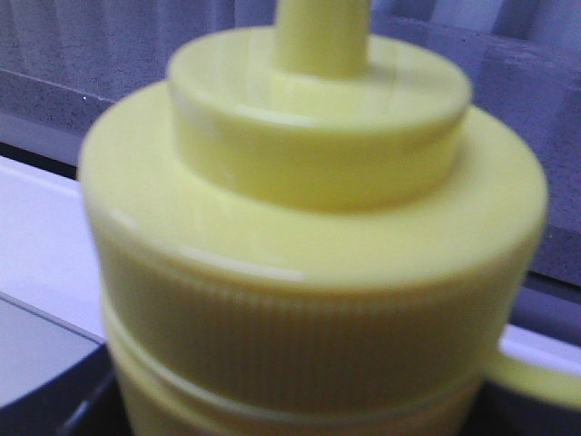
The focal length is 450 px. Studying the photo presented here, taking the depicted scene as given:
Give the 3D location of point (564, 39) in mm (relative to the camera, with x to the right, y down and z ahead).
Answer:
(485, -295, 791)

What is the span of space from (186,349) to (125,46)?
48.6 cm

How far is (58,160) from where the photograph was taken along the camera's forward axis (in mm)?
439

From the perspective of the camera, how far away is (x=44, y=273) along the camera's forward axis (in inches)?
13.02

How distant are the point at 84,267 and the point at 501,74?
1.727 feet

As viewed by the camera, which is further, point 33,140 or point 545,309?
point 33,140

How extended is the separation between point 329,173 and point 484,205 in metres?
0.060

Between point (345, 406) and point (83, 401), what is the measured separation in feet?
0.133

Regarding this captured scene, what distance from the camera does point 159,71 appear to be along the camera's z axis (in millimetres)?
431

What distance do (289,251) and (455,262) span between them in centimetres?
3.1

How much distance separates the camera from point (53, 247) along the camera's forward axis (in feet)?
1.163

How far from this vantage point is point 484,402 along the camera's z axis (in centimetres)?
7.7

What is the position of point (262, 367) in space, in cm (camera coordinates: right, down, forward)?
(-0.3, 2.2, 6.0)

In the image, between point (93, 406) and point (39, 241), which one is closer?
point (93, 406)

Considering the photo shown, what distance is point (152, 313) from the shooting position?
0.063 meters

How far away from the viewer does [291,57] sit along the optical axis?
0.232 feet

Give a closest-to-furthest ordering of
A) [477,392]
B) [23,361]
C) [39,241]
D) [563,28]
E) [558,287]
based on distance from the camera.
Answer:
[477,392]
[23,361]
[558,287]
[39,241]
[563,28]

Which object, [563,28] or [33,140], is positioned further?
[563,28]

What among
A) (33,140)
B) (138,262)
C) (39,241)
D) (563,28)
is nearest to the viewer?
(138,262)

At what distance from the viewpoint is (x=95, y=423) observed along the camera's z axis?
7.1 cm

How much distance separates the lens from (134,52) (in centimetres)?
47.0

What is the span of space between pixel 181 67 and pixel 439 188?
50mm

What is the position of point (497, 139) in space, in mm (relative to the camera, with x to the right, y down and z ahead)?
(80, -26, 172)
